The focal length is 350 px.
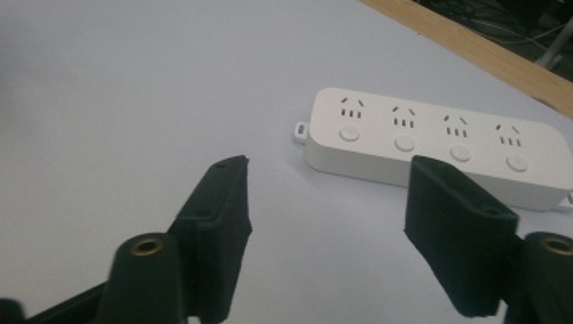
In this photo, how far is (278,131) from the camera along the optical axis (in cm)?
29.9

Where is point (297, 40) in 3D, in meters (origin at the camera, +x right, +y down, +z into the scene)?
(0.013, -0.134, 0.382)

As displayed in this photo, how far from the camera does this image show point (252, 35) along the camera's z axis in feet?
1.256

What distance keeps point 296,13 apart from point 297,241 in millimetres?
293

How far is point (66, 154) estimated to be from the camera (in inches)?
10.71

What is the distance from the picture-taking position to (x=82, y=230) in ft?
0.768

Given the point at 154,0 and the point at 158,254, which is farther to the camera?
the point at 154,0

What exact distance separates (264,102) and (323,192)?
107mm

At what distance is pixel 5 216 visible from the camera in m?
0.237

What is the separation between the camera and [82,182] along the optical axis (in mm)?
257

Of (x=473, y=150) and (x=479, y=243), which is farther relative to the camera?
(x=473, y=150)

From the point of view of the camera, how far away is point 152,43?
0.365 meters

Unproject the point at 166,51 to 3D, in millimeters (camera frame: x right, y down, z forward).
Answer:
(-123, -114, 357)

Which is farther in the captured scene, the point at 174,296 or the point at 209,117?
the point at 209,117

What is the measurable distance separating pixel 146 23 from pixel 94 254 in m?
0.271

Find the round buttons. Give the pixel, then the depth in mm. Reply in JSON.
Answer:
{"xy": [406, 141], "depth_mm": 256}

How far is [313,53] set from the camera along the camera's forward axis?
1.214 ft

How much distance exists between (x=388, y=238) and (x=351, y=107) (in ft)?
0.342
